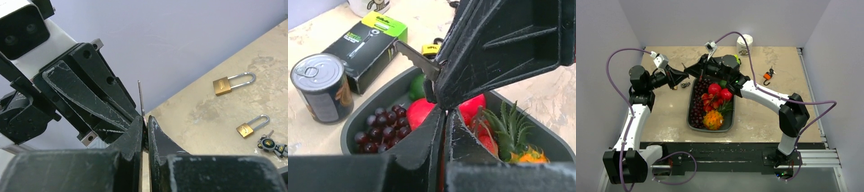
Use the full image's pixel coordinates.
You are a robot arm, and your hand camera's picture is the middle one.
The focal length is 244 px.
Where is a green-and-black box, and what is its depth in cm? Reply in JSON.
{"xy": [366, 47], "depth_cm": 49.4}
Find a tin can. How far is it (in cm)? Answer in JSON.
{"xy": [321, 88], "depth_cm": 35.5}
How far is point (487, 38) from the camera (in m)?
0.12
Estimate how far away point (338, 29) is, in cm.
58.3
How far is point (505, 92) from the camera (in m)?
0.55
